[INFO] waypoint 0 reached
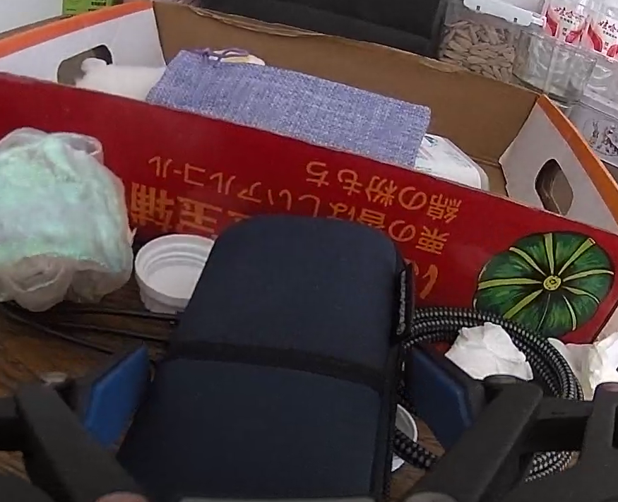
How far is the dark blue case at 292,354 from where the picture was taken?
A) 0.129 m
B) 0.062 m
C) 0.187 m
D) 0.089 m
A
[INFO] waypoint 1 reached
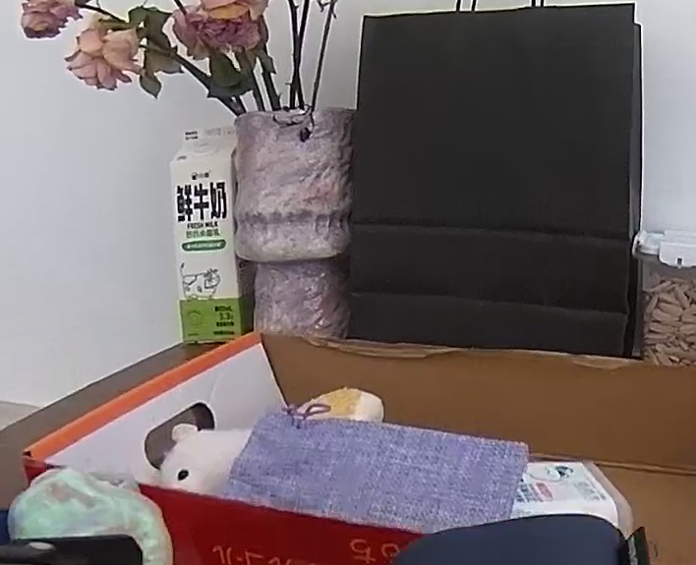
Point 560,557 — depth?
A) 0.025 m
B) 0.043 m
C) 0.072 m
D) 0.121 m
D
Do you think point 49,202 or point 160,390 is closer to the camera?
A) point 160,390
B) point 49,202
A
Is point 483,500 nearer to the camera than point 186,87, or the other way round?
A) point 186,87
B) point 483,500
B
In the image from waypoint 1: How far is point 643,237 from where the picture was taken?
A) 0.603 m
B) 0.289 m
A
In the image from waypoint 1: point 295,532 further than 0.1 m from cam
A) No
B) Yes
B
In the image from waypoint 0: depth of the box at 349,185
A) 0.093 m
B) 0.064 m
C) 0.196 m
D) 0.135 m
C
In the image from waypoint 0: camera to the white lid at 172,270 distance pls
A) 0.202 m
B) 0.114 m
A
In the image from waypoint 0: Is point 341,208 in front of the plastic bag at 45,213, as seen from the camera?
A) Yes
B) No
B
